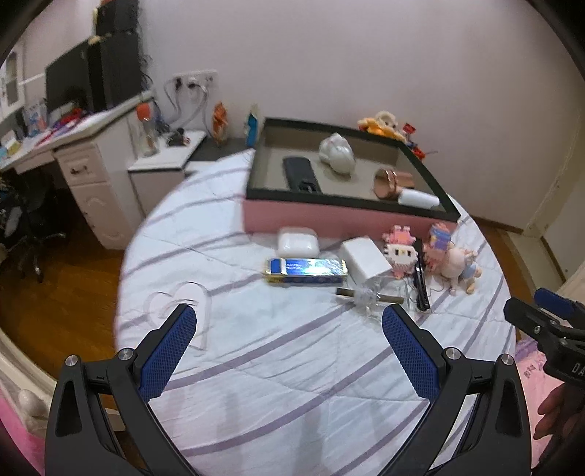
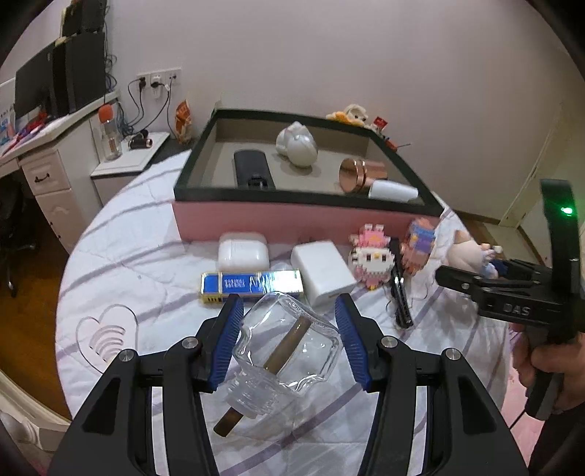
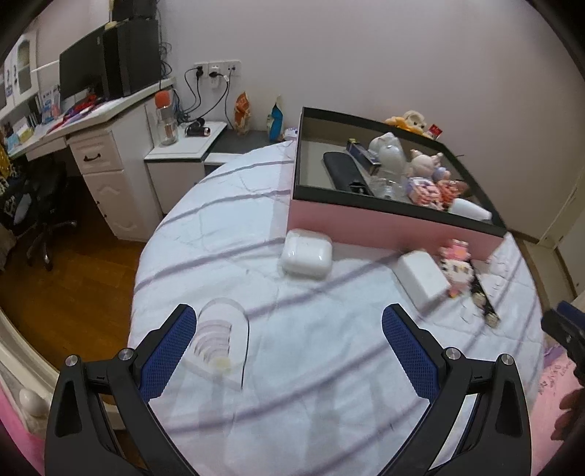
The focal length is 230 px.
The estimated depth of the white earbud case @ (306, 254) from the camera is 7 inches.
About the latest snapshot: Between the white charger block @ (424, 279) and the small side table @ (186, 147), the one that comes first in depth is the white charger block.
